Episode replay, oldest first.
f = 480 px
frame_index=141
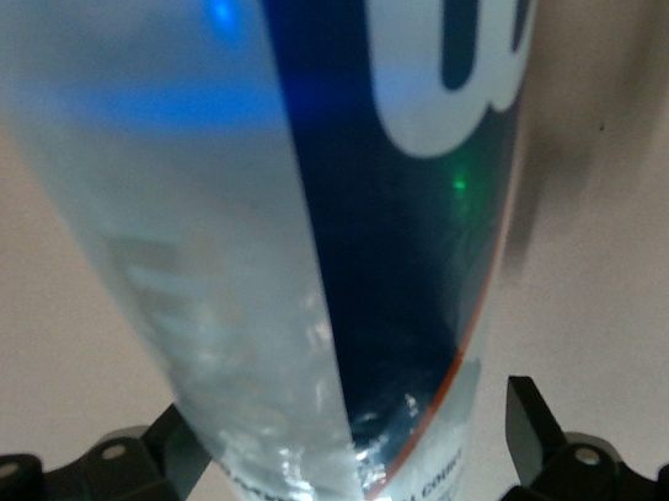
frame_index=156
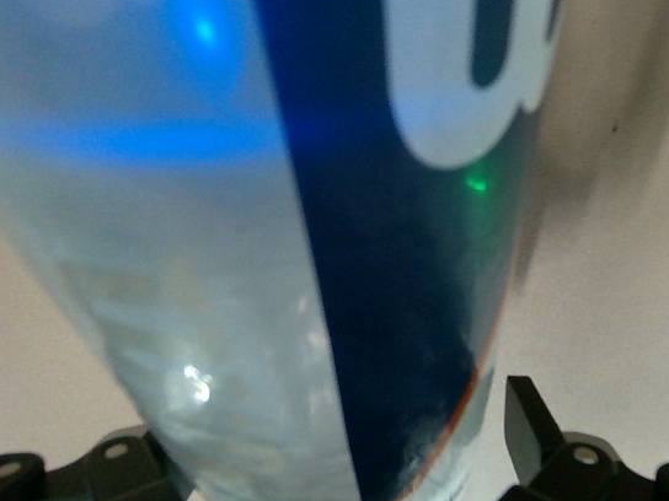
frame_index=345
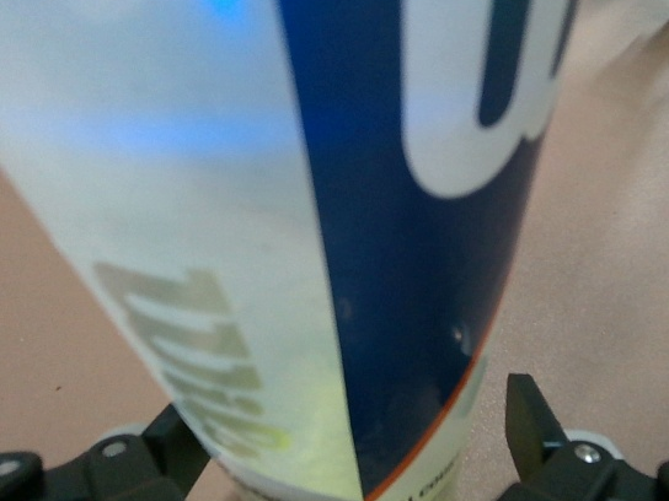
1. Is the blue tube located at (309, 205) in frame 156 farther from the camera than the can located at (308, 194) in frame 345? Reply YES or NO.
YES
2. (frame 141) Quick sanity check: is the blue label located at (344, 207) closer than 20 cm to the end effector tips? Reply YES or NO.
YES
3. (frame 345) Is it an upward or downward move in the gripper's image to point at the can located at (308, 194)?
Up
